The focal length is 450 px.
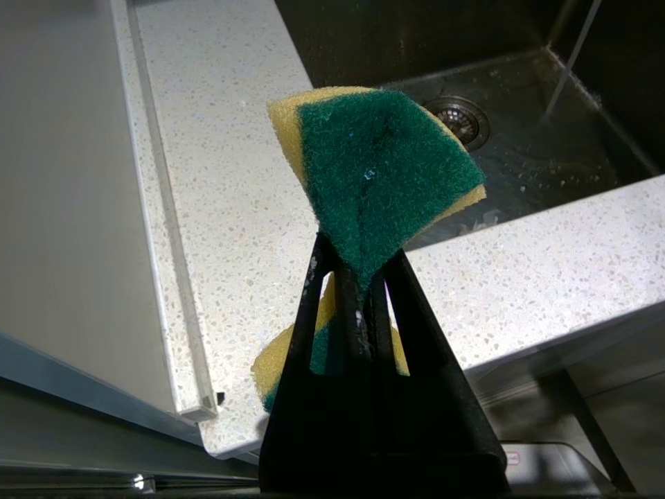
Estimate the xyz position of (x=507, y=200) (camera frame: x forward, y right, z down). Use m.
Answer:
(0.668, 0.254, -0.071)

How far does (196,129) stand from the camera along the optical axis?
0.381 metres

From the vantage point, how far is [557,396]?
3.686 ft

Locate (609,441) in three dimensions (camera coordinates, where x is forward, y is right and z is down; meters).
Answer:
(1.025, 0.624, 0.433)

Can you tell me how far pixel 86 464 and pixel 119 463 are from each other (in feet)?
0.124

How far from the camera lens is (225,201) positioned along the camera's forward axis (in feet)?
1.150

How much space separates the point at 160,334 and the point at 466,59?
0.708 metres

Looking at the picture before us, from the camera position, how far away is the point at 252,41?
17.13 inches

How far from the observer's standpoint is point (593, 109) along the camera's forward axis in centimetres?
75.6

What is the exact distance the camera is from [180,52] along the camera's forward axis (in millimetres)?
423

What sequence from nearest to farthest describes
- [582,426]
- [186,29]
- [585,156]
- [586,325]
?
[586,325] → [186,29] → [585,156] → [582,426]

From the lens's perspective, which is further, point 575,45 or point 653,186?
point 575,45

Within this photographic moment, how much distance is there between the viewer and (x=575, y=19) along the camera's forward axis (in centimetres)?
75.7

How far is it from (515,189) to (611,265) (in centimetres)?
33.5

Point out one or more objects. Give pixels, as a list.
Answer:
- yellow-green sponge [377, 166]

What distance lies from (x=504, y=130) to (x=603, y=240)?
40.5 centimetres

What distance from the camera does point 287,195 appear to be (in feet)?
1.172

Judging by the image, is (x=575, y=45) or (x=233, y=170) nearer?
(x=233, y=170)
